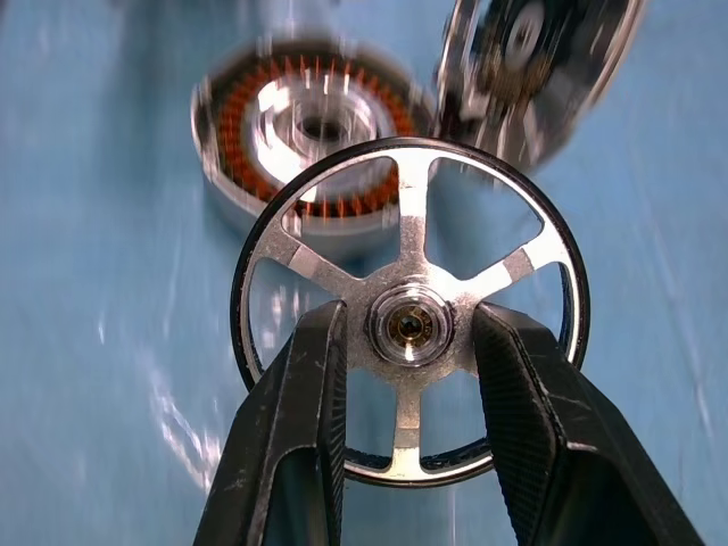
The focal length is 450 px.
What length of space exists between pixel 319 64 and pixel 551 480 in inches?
6.84

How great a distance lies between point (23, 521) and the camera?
4.96 inches

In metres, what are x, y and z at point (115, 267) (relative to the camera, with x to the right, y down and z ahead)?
(-0.085, -0.004, 0.155)

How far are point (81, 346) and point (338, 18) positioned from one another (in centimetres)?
18.7

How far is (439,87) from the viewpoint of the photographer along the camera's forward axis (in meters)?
0.181

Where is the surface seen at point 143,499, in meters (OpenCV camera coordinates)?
(-0.064, 0.066, 0.133)

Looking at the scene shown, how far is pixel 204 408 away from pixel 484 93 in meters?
0.144

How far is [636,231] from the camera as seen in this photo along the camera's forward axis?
0.215 metres

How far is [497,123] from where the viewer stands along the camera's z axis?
15.1 centimetres

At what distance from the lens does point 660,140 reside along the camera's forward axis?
243 millimetres

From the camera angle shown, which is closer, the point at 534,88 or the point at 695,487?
the point at 534,88

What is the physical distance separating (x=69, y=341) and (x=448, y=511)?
0.133m

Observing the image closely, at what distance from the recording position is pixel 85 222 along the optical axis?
0.159 meters

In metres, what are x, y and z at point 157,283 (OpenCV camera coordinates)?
(-0.071, 0.002, 0.156)

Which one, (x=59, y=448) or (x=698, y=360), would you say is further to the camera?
(x=698, y=360)

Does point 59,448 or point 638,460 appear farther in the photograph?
point 59,448

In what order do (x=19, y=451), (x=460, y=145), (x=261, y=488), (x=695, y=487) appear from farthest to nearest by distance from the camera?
(x=695, y=487) > (x=19, y=451) > (x=460, y=145) > (x=261, y=488)

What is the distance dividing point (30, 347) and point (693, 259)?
0.281 meters

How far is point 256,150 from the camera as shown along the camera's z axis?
0.548ft

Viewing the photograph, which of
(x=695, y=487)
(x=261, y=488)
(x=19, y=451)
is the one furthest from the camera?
(x=695, y=487)

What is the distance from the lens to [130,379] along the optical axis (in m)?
0.144

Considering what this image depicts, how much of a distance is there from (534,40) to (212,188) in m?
0.118

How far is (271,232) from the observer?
3.91 inches
